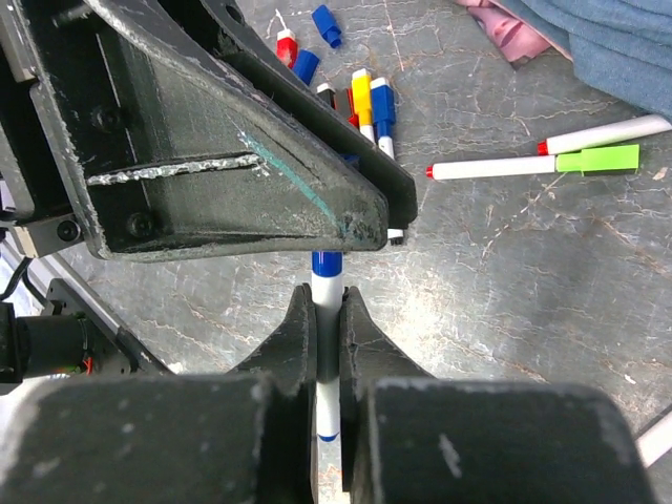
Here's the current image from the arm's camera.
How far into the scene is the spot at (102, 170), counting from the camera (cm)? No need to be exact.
11 cm

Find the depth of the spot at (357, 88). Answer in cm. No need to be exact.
28 cm

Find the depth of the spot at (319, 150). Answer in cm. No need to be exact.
9 cm

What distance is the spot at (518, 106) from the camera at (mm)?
233 mm

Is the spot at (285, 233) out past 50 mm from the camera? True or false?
true

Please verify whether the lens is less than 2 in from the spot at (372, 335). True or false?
false

